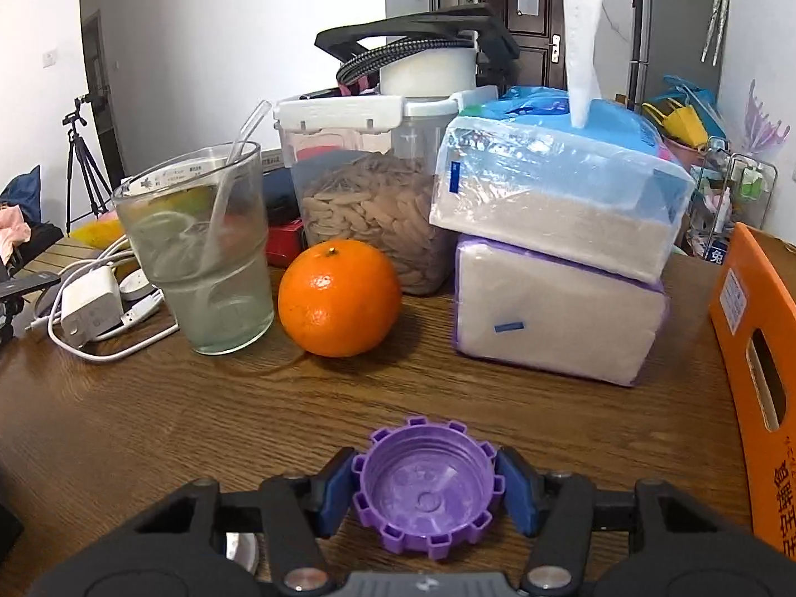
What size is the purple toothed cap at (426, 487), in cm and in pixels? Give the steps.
Physical size ~ 4.9 cm
Edges: (357, 476), (499, 499)
Apparent size = sqrt((499 - 357)**2 + (499 - 476)**2) = 144 px
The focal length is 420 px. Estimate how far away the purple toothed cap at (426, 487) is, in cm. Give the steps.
Depth = focal length * physical size / apparent size = 420 * 4.9 / 144 = 14.3 cm
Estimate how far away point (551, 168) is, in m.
0.145
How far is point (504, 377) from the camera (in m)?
0.213
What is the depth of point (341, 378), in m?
0.215
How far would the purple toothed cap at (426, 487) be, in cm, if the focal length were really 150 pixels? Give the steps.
Depth = focal length * physical size / apparent size = 150 * 4.9 / 144 = 5.1 cm
